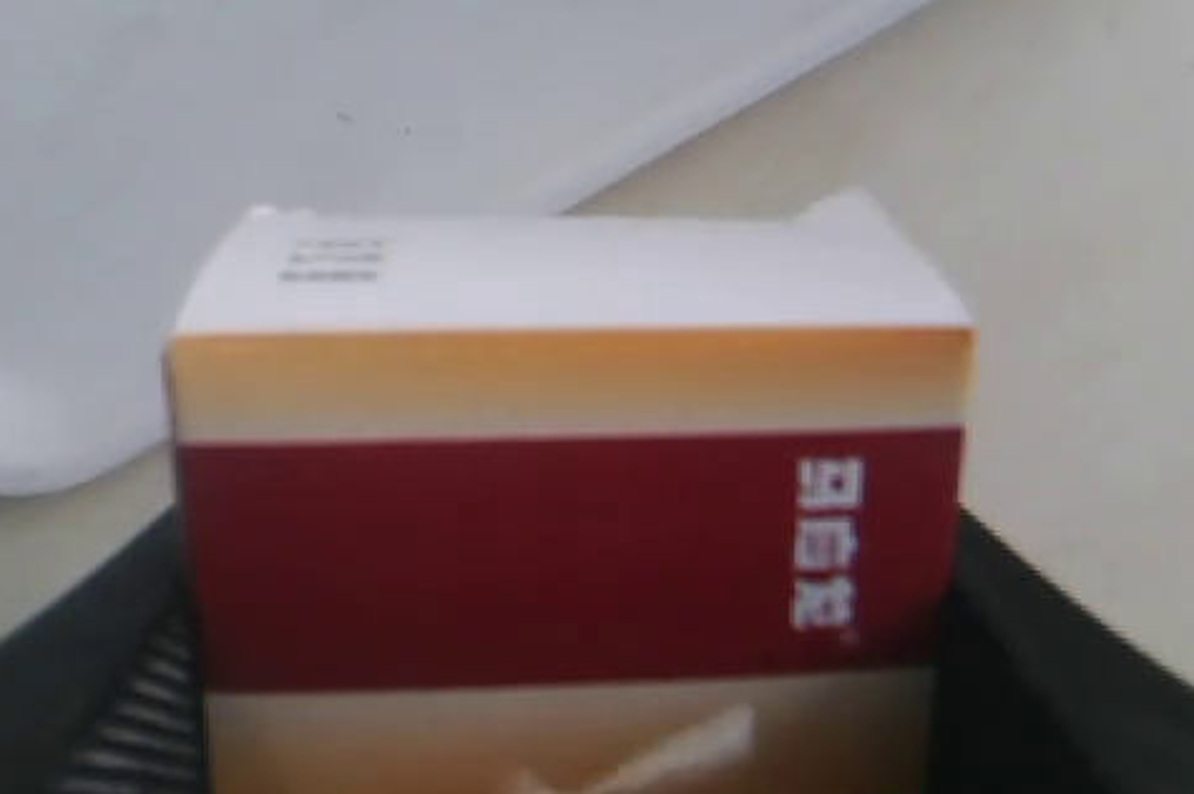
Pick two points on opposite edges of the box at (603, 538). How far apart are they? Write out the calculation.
Physical size ~ 5.7 cm
Edges: (187, 538), (953, 538)
Size in pixels = 953 - 187 = 766 px
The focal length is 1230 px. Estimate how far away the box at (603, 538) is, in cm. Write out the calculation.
Distance from the camera = focal length * physical size / size in pixels = 1230 * 5.7 / 766 = 9.2 cm
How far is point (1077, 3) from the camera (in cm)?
24.7
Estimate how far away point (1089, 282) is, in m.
0.25
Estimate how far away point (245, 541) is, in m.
0.09
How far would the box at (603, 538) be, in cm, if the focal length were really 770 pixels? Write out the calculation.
Distance from the camera = focal length * physical size / size in pixels = 770 * 5.7 / 766 = 5.7 cm
